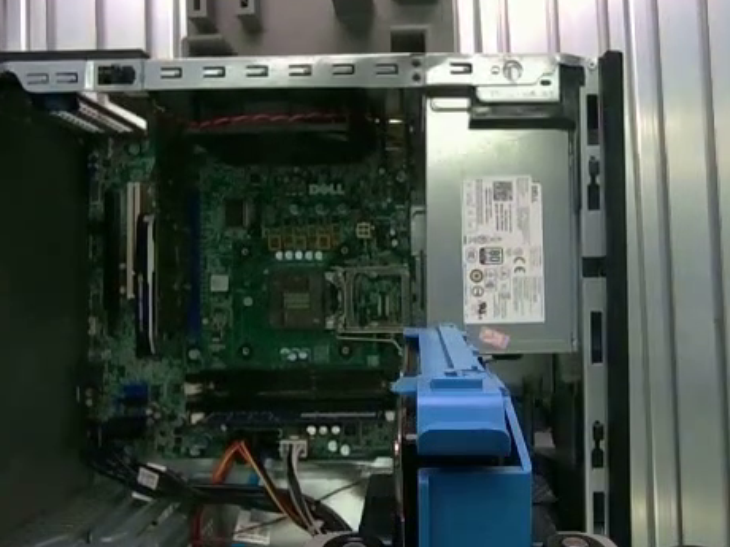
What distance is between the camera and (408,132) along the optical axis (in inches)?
16.62

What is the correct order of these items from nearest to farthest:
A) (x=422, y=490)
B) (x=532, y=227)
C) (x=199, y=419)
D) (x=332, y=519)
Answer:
1. (x=422, y=490)
2. (x=532, y=227)
3. (x=332, y=519)
4. (x=199, y=419)

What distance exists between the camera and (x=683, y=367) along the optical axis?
1.559 feet

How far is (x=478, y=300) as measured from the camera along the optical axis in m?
0.328

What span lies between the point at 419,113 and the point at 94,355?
306mm

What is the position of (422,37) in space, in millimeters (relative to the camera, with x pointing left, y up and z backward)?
(-42, 170, -448)

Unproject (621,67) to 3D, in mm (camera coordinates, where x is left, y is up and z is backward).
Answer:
(-131, 105, -310)

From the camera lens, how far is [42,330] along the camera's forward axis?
0.415m

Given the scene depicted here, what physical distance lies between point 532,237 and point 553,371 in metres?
0.181

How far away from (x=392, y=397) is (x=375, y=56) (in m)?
0.250

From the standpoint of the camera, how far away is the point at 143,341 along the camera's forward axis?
1.366ft

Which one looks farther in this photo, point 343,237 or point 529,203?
point 343,237

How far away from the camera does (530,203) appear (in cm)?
32.6

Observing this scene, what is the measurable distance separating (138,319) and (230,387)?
9.2cm

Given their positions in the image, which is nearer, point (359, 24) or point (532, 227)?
point (532, 227)

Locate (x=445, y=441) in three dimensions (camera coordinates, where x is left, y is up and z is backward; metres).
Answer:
(-0.015, -0.031, -0.117)

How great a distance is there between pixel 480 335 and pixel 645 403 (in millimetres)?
229

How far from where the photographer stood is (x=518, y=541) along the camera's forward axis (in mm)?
115

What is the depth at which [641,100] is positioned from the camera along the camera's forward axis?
0.479m

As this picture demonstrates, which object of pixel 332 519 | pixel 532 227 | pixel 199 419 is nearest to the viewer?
pixel 532 227

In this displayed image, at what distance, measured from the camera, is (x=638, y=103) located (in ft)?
1.574

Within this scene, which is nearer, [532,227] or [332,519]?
[532,227]

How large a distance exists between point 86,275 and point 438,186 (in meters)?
0.294
